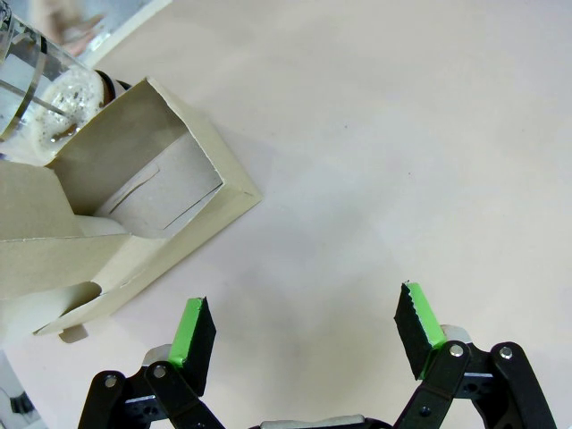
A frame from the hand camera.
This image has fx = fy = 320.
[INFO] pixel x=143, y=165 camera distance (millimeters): 257
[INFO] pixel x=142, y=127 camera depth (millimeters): 212
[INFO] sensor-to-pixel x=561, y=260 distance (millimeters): 209
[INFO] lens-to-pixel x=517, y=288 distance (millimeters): 215
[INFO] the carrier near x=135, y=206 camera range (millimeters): 260
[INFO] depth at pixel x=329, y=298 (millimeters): 235
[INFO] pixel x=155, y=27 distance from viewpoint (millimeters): 272
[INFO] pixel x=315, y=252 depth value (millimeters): 239
